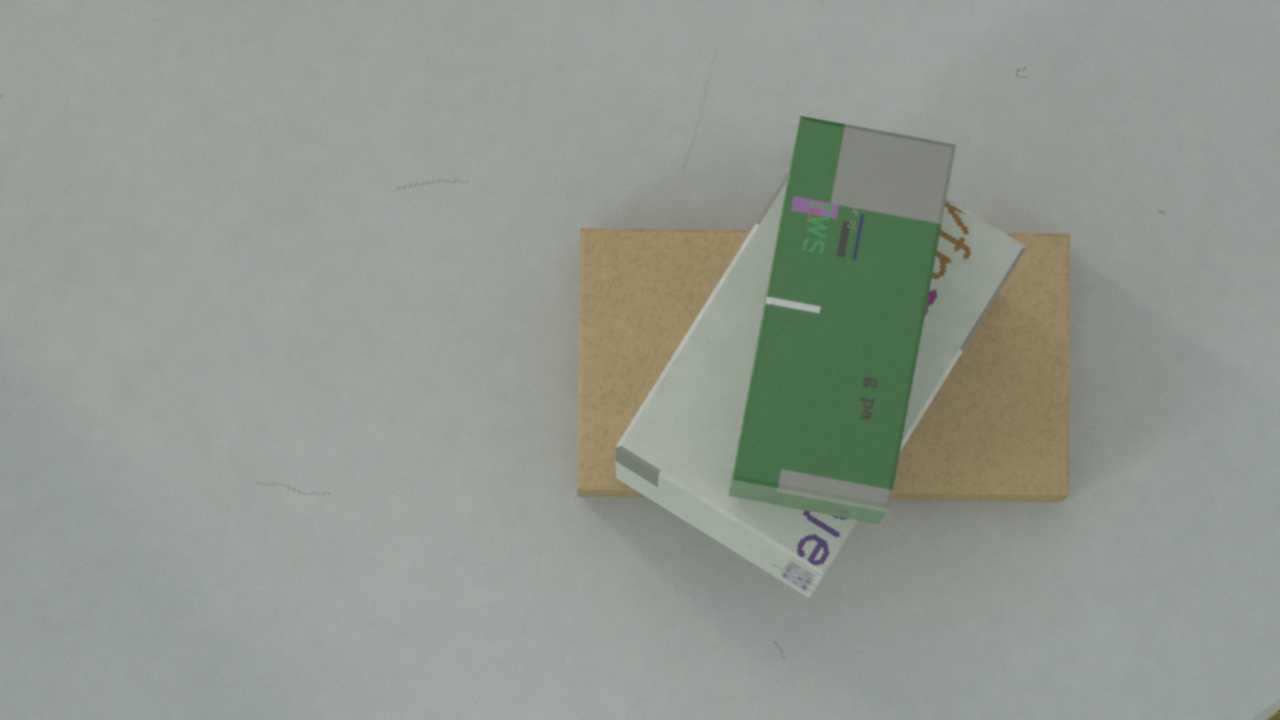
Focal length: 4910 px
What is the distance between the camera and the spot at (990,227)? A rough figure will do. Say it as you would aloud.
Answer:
ninety-five centimetres
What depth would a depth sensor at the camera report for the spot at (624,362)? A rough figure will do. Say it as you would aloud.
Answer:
one hundred two centimetres
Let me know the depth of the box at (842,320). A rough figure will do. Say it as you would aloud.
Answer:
ninety-one centimetres
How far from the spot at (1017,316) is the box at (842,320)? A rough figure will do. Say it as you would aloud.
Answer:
twelve centimetres
